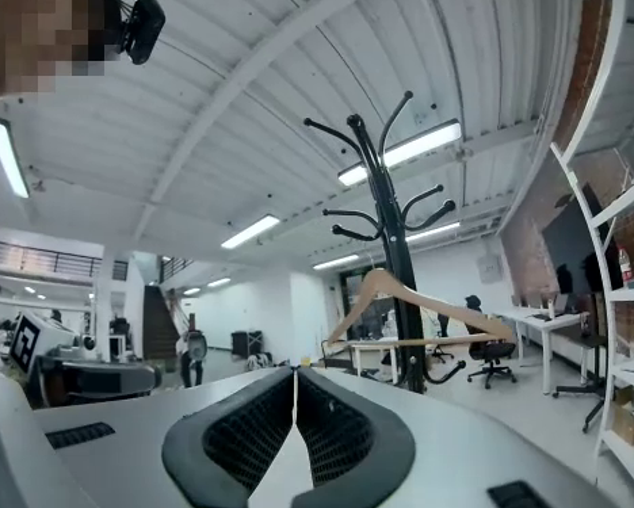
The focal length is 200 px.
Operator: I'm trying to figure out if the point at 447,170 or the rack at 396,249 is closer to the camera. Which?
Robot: The rack at 396,249.
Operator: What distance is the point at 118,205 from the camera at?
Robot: 2.12 metres.
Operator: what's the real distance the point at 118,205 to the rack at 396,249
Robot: 3.51 metres.
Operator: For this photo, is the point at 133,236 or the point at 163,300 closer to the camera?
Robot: The point at 133,236.
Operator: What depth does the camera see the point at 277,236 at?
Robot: 3.49 metres.
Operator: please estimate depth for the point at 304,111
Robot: 1.62 metres.
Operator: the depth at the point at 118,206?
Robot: 2.16 metres.
